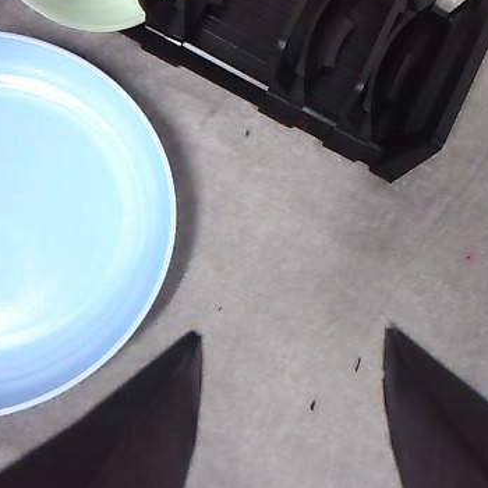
<question>Where would you grab the blue plate near (6, 194), its right or left side, to pull it out toward the nearest side edge of the image?</question>
<answer>left</answer>
<question>Which half of the photo should I crop off to remove the blue plate near (6, 194), right or left?</question>
<answer>left</answer>
